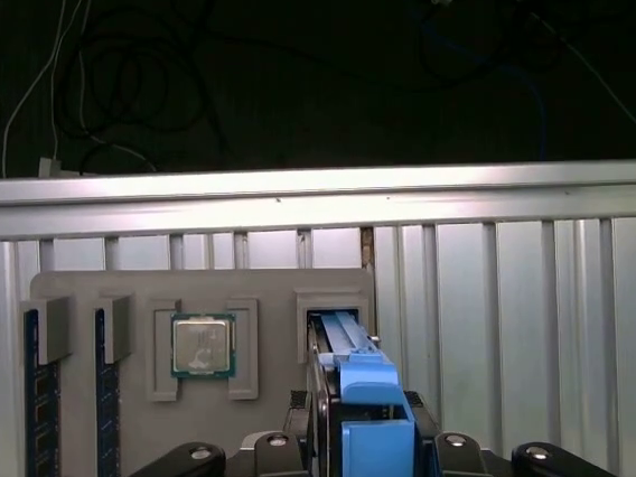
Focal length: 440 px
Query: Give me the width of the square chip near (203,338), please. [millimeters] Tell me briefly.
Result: The physical width of the square chip near (203,338) comes out to 35 millimetres.
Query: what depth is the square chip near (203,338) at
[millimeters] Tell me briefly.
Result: Measured from the camera, the square chip near (203,338) is 254 millimetres away.
